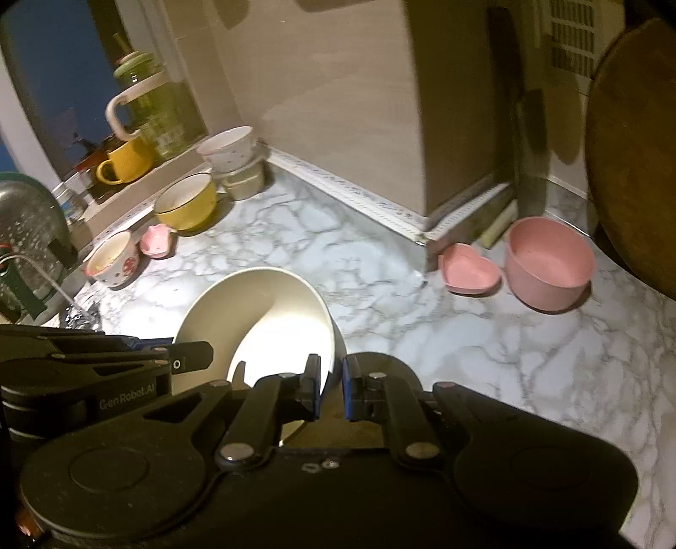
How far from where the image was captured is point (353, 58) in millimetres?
244

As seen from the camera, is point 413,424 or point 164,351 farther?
point 164,351

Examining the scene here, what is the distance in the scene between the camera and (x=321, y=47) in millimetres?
263

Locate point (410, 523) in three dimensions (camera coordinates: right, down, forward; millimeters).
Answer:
(12, 38, 39)

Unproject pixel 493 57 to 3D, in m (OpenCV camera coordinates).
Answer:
(0.172, -0.247, 0.236)

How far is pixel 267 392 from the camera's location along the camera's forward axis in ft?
0.278

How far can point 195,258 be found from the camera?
49.0 cm

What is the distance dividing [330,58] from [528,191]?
0.989 feet

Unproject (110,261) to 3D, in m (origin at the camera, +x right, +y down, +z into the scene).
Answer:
(-0.446, -0.054, 0.517)

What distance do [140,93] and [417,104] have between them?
506mm

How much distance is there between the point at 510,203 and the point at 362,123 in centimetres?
25.1

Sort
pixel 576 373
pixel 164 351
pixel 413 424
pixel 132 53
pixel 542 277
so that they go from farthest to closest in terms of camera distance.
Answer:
pixel 132 53
pixel 542 277
pixel 576 373
pixel 164 351
pixel 413 424

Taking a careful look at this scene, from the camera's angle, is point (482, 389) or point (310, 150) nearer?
point (482, 389)

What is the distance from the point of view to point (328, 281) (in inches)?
15.39

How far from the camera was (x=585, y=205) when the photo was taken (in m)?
0.326

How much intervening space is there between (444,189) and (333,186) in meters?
0.173

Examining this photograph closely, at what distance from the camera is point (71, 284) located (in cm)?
50.4

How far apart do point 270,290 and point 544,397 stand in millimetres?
265

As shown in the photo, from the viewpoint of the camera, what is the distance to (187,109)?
52.6cm

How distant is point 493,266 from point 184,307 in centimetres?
41.0

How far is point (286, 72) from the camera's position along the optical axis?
0.345 metres

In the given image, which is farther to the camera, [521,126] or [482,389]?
[521,126]

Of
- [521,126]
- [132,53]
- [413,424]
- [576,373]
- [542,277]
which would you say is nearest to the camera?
[413,424]
